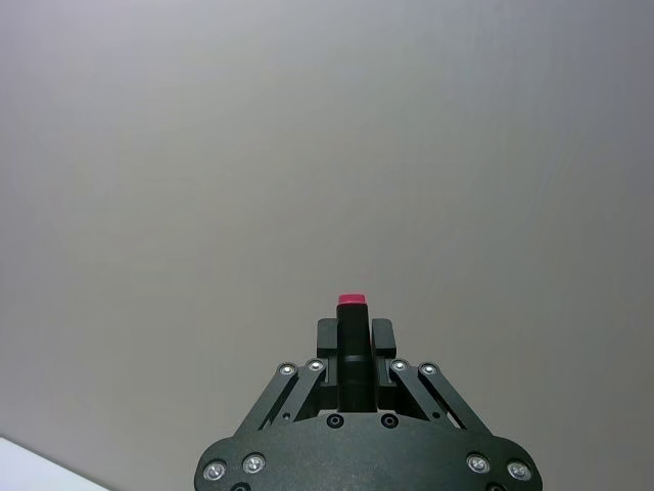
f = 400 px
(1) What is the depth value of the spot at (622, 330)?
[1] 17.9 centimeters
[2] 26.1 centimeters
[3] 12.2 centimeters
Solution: 2
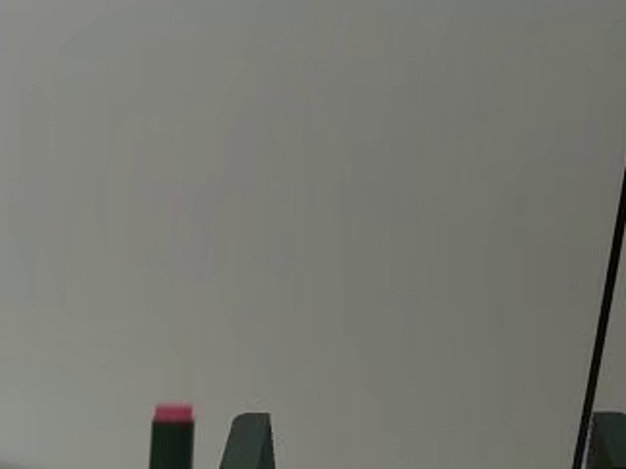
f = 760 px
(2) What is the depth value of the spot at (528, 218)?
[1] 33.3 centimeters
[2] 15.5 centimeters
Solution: 1
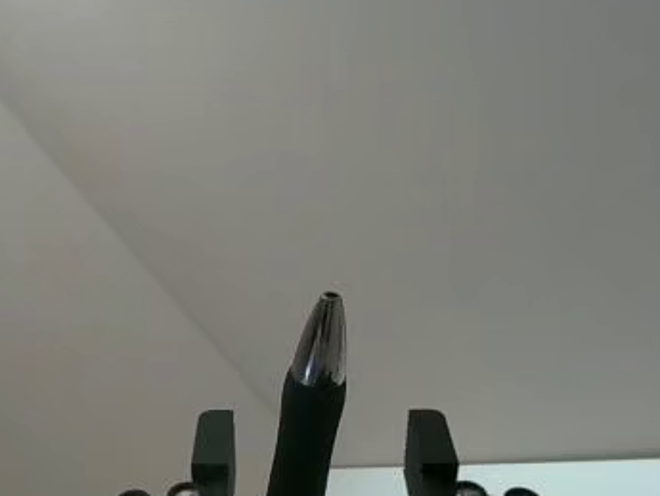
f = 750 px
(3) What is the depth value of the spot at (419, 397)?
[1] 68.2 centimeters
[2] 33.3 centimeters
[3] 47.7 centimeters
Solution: 1
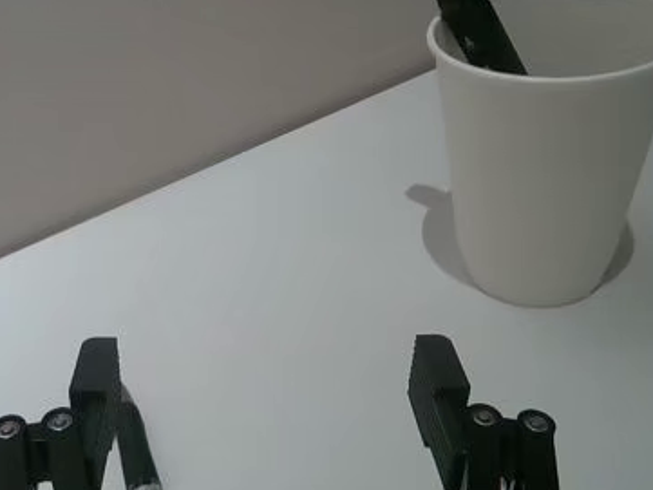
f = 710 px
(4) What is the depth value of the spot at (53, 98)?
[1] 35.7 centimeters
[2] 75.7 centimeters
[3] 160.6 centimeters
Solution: 1
